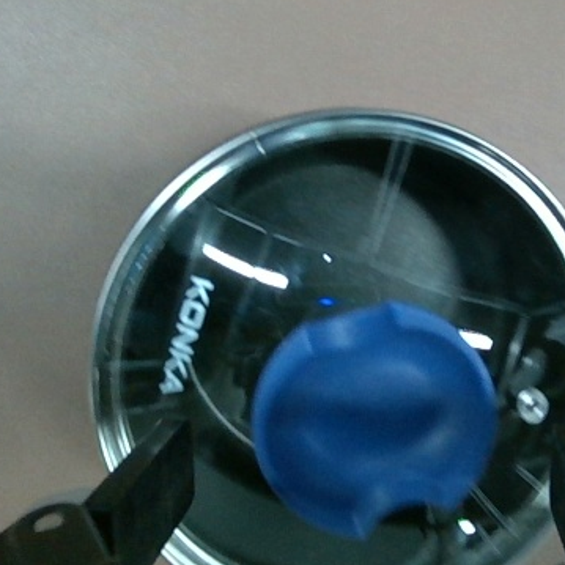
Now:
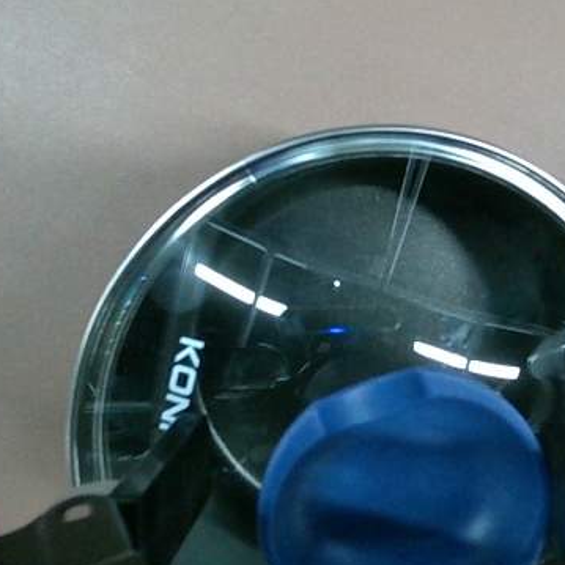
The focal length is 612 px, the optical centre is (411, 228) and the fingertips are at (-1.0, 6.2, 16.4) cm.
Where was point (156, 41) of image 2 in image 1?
[150, 27]
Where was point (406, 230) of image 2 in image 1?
[391, 211]
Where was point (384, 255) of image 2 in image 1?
[369, 234]
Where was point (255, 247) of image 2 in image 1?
[255, 220]
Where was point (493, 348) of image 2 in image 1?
[462, 319]
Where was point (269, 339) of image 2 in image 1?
[267, 307]
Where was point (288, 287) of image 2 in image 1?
[283, 260]
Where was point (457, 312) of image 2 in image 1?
[432, 286]
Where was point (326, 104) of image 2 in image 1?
[306, 90]
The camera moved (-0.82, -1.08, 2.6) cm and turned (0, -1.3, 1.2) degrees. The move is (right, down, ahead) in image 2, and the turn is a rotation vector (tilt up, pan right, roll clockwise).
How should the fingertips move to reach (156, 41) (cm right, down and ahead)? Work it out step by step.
In image 1: (150, 27)
Lens distortion: small
With the camera's turn undone = (150, 27) rotated by (0, 1.3, -1.2) degrees = (162, 34)
Parallax in y = 34 − 41 = -7 px, too small to triangulate
Depth ≈ 24.1 cm
Right of the camera = (x − centre x) × depth ÷ focal length = (156 − 411) × 24.1 ÷ 612 = -10.0 cm
Down from the camera = (y − centre y) × depth ÷ focal length = (41 − 228) × 24.1 ÷ 612 = -7.4 cm
Offset = (right, down, depth) − fingertips = (-10.0, -7.4, 24.1) − (-1.0, 6.2, 16.4) = (-9.0, -13.6, 7.7) cm
Would closing now pinch that exact spot? no
